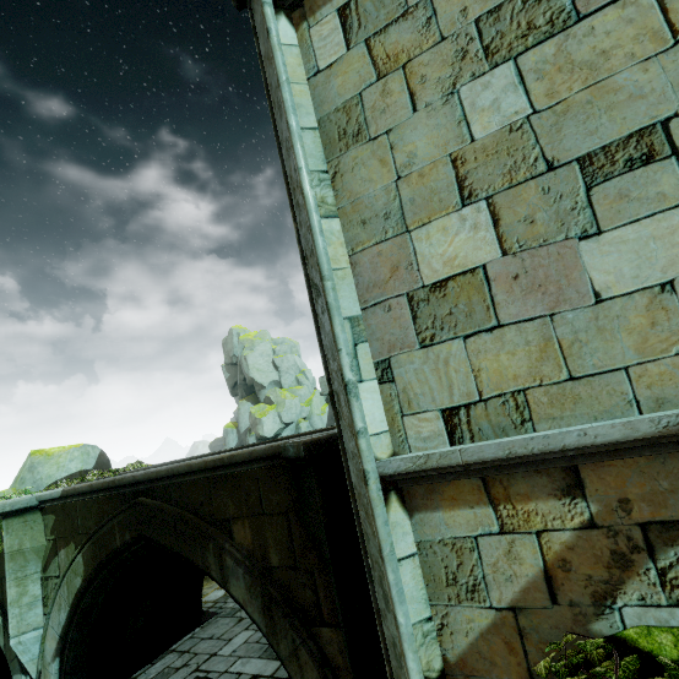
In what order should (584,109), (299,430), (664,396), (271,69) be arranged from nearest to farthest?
(664,396) → (584,109) → (271,69) → (299,430)

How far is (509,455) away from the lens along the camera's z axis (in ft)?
8.20

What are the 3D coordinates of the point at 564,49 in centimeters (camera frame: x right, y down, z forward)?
(153, -197, 261)

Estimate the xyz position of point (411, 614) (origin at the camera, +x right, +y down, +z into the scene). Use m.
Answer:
(0.52, 1.97, 2.78)

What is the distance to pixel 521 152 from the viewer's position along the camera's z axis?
2.70m

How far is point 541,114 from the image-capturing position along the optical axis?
265cm

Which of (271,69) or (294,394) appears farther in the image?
(294,394)

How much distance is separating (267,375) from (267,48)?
46302 mm

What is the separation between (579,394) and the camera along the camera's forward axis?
2439 mm

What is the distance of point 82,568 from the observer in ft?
29.0

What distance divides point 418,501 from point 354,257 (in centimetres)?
200

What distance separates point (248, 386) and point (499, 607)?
4896 centimetres

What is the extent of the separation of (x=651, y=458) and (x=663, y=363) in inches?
22.4

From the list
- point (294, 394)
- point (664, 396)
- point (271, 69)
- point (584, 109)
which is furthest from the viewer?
point (294, 394)

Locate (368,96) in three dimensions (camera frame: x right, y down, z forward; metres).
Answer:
(0.25, -2.07, 3.34)

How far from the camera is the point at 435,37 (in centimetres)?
307

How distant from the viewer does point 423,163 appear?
3058 mm

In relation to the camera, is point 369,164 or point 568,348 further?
point 369,164

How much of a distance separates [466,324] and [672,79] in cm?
191

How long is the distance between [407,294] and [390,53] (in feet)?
6.72

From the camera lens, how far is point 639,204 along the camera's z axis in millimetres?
2342

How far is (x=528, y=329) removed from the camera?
2.61 metres

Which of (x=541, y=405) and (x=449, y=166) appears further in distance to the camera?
(x=449, y=166)
